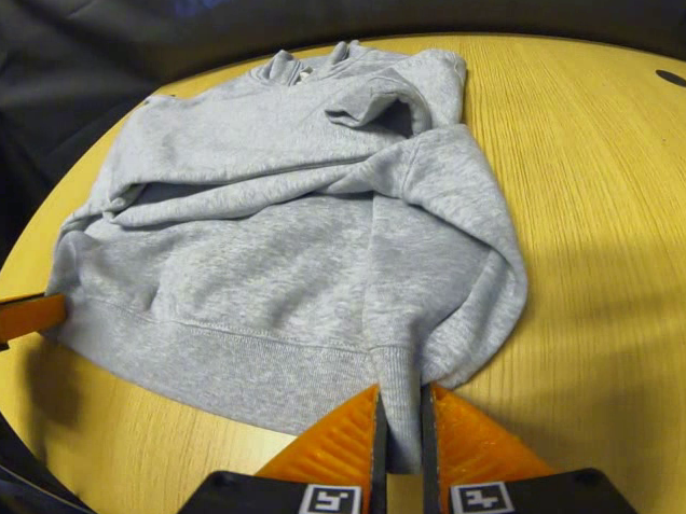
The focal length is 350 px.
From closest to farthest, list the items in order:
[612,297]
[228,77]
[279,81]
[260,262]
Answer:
[612,297] → [260,262] → [279,81] → [228,77]

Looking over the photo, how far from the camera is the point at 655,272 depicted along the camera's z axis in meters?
0.133

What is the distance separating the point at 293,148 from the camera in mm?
252

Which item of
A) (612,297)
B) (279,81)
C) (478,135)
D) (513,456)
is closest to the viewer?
(513,456)

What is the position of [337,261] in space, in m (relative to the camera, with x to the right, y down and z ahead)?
(-0.003, 0.003, 0.190)

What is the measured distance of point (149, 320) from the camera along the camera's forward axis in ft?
0.642

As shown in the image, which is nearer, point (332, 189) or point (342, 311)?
point (342, 311)

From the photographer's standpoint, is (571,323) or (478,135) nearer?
(571,323)

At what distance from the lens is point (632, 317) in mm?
125

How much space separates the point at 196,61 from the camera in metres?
0.547

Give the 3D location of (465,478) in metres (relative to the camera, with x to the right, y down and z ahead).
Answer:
(0.030, 0.070, 0.072)

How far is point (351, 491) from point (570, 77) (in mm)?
440

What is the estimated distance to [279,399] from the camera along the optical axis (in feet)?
0.495

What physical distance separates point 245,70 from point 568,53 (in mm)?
515

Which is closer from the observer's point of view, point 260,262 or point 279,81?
point 260,262

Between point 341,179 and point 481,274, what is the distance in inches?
4.34

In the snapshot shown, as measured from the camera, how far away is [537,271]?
15.8cm

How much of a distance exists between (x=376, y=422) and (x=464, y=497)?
5.5cm

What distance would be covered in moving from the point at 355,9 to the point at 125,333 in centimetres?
56.8

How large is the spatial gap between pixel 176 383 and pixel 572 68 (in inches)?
20.18

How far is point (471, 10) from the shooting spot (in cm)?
37.2

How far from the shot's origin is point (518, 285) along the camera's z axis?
0.496ft

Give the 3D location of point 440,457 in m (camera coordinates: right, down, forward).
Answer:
(0.027, 0.070, 0.086)
